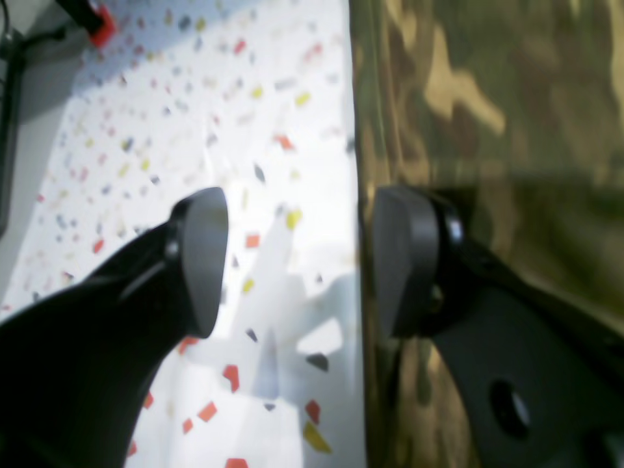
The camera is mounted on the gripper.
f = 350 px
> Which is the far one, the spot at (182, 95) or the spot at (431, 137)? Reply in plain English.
The spot at (182, 95), by depth.
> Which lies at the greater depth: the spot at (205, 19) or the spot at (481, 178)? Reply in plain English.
The spot at (205, 19) is farther.
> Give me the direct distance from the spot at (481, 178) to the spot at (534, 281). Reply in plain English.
About 4.0 cm.
